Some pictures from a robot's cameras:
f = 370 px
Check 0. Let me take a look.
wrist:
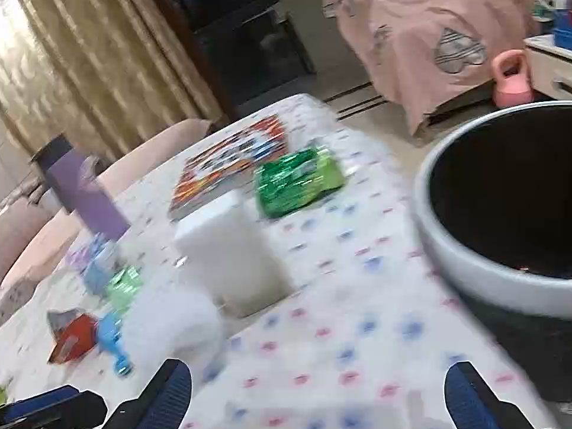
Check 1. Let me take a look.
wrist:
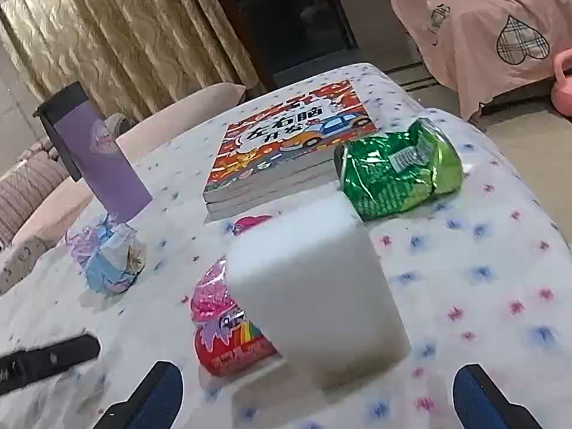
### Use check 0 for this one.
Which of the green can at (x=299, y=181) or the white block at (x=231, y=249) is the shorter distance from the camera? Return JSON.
{"value": "white block"}

